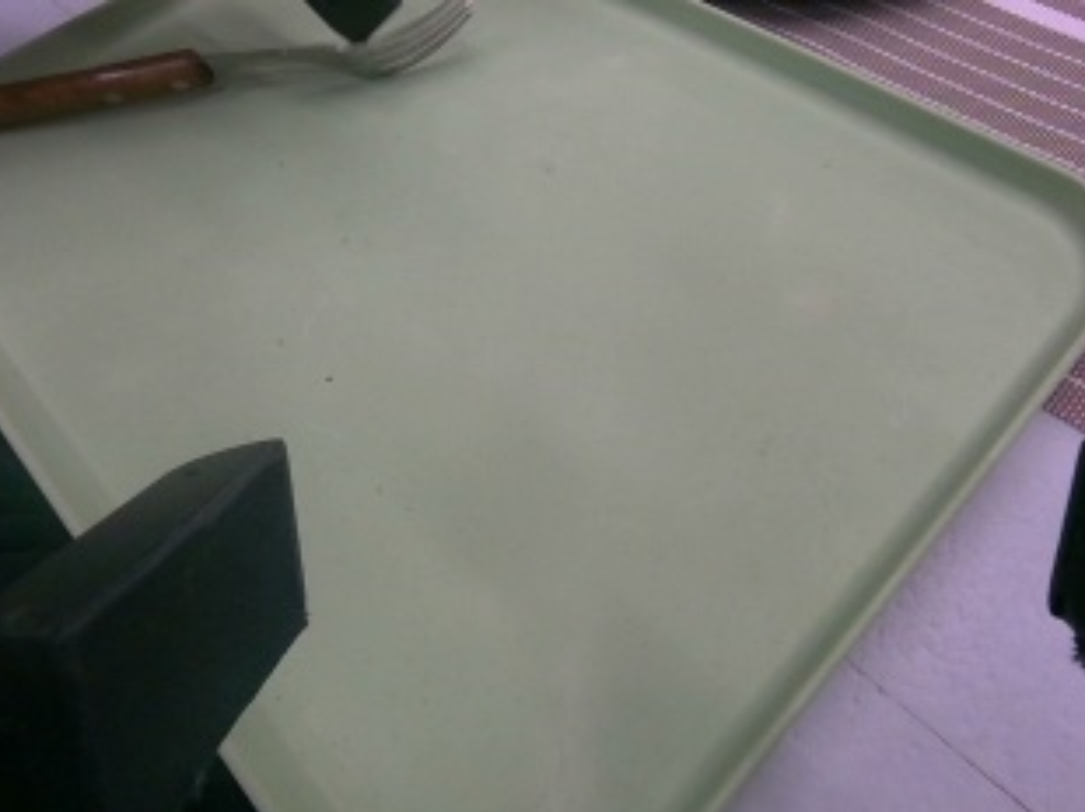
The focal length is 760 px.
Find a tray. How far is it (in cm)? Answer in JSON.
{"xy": [645, 309], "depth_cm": 22.7}
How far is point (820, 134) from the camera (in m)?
0.256
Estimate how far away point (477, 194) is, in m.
0.258
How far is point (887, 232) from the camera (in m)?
0.233
